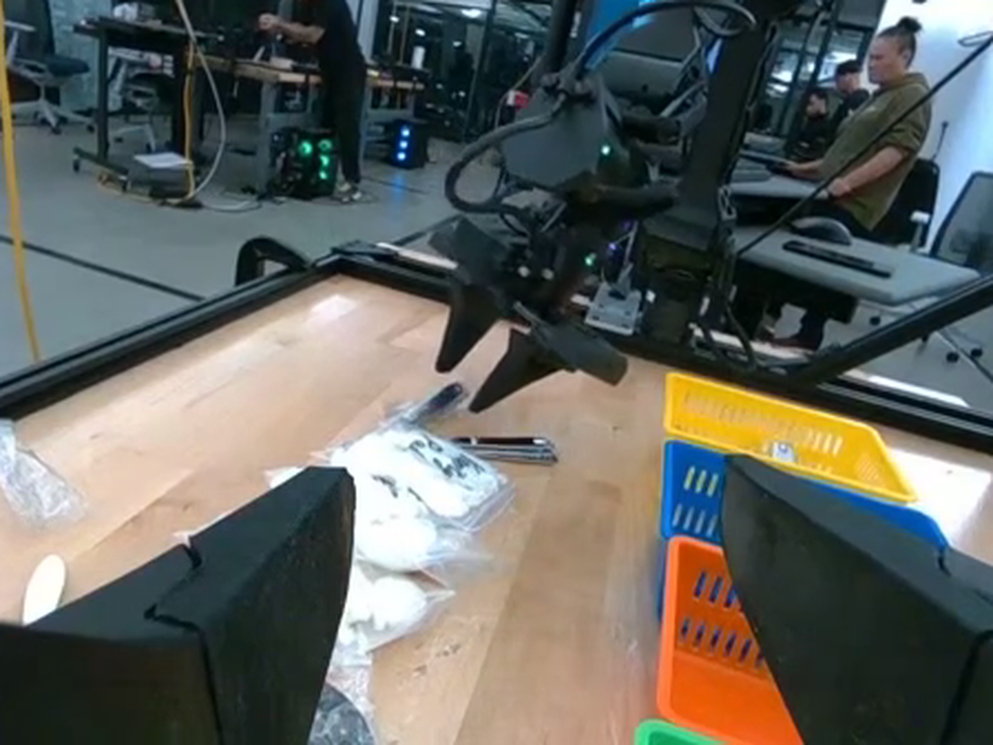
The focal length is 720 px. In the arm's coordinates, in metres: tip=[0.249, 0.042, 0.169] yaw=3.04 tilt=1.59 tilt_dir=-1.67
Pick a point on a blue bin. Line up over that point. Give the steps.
Blue bin: at (695, 467)
Spot straight below the gripper: below the image
Gap right in the image ≈ 0.156 m
Gap up in the image ≈ 0.294 m
Image right, in the arm's axes = (cos(yaw), sin(yaw)) = (cos(3.04), sin(3.04)) = (-0.995, 0.101)
Image up, in the arm's axes = (-sin(yaw), cos(yaw)) = (-0.101, -0.995)
Move = gap right × image right + gap up × image up = 0.156 × (-0.995, 0.101) + 0.294 × (-0.101, -0.995) = (-0.185, -0.277) m
Target = tip + move = (0.249, 0.042) + (-0.185, -0.277) = (0.064, -0.235) m
Distance to move = √((-0.185)² + (-0.277)²) = 0.333 m
Lined up before moving (within 0.02 m)? 0.333 ≥ 0.02, so no
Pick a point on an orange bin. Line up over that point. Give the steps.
Orange bin: at (719, 699)
Spot straight below the gripper: below the image
Gap right in the image ≈ 0.142 m
Gap up in the image ≈ 0.161 m
Image right, in the arm's axes = (cos(yaw), sin(yaw)) = (cos(3.04), sin(3.04)) = (-0.995, 0.101)
Image up, in the arm's axes = (-sin(yaw), cos(yaw)) = (-0.101, -0.995)
Move = gap right × image right + gap up × image up = 0.142 × (-0.995, 0.101) + 0.161 × (-0.101, -0.995) = (-0.158, -0.146) m
Target = tip + move = (0.249, 0.042) + (-0.158, -0.146) = (0.091, -0.104) m
Distance to move = √((-0.158)² + (-0.146)²) = 0.215 m
Lined up before moving (within 0.02 m)? 0.215 ≥ 0.02, so no
